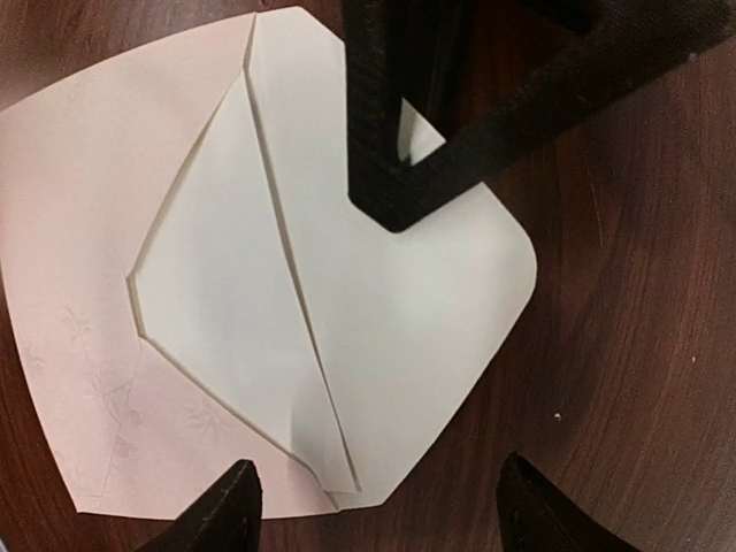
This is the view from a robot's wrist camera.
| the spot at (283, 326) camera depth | 11cm. |
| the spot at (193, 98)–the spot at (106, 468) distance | 13cm. |
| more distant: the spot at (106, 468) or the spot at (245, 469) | The spot at (106, 468). |
